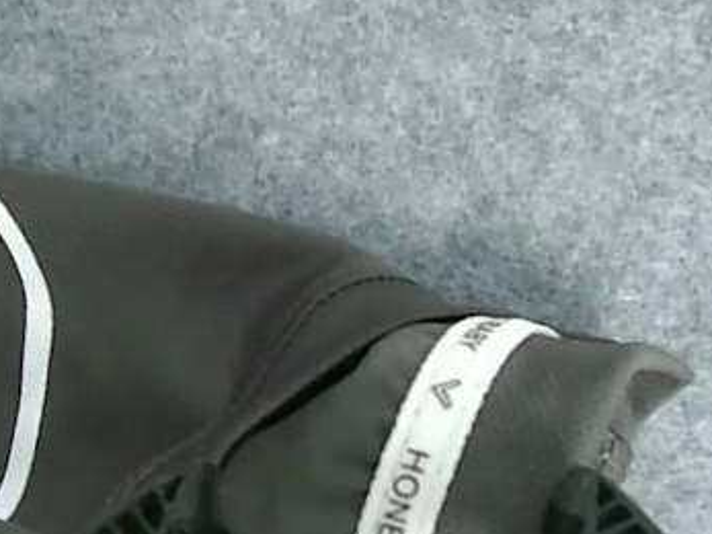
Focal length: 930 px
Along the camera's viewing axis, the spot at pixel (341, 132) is 197 millimetres out.
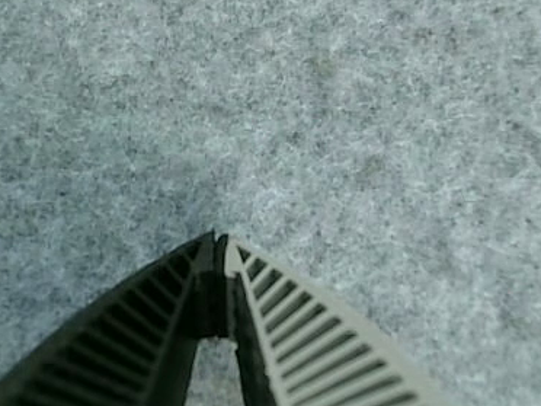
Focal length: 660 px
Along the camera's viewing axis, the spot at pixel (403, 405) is 89 millimetres out.
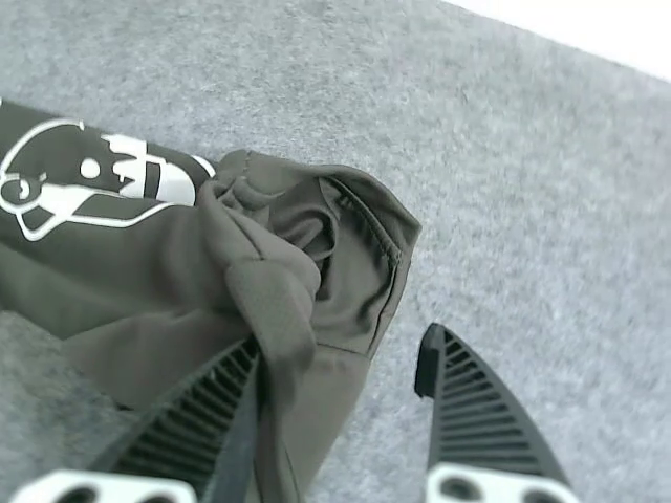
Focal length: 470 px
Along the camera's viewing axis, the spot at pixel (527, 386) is 235 millimetres out.
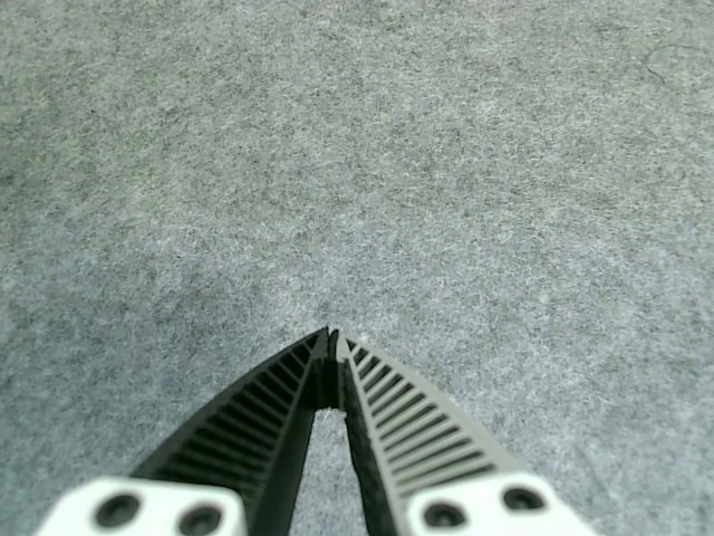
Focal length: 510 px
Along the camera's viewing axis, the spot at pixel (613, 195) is 215 millimetres out.
